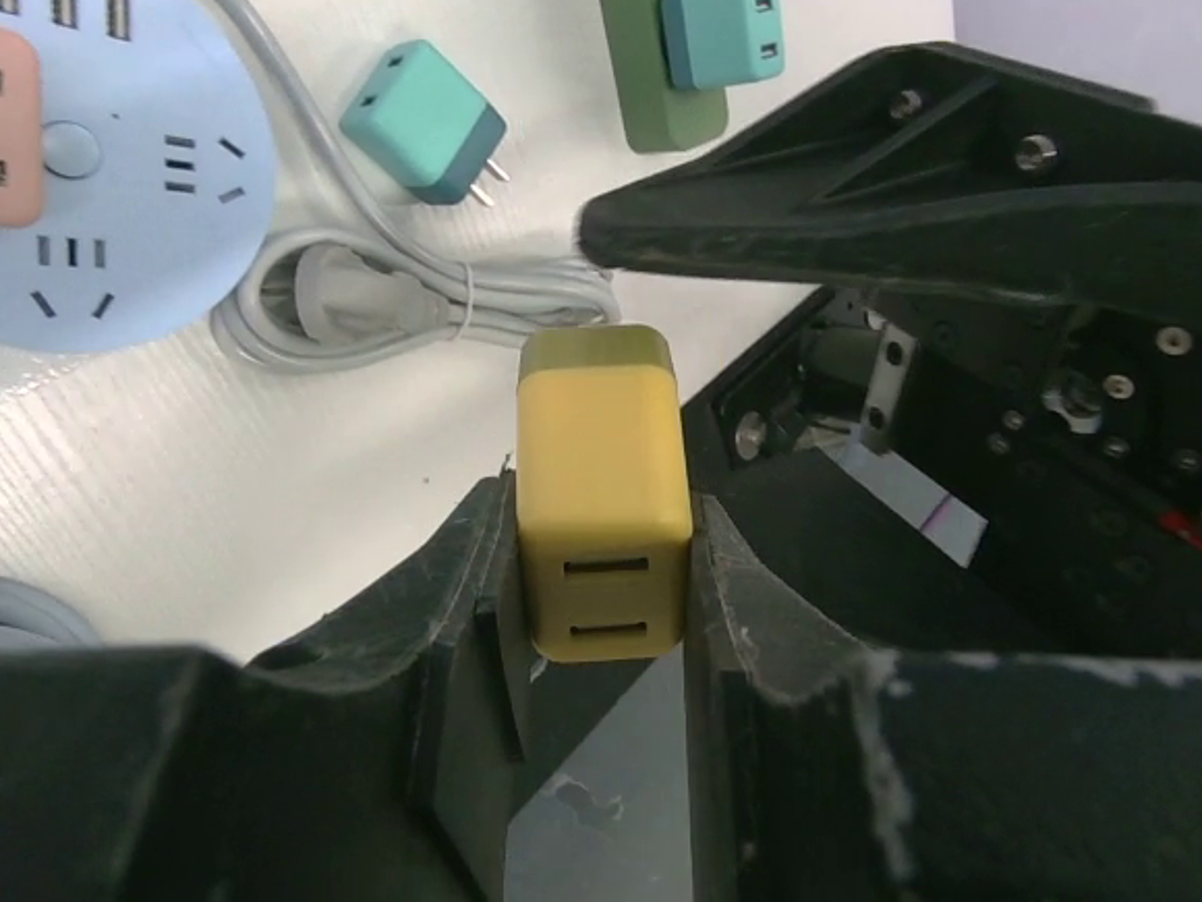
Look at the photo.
A pointer held at the green power strip should indicate the teal plug located at (417, 119). Which way in the image does it aim horizontally, left or right?
Left.
To approach the green power strip from the side away from the teal plug located at (417, 119), do I come in from the left or right, in the camera view?
Right.
Pulled directly away from the camera, would the green power strip lead the way ahead of the yellow plug located at (602, 457)?
Yes.
To make the yellow plug located at (602, 457) as far from the camera as the green power strip, which way would the yellow plug located at (602, 457) need to move, away from the camera or toward the camera?
Away from the camera.
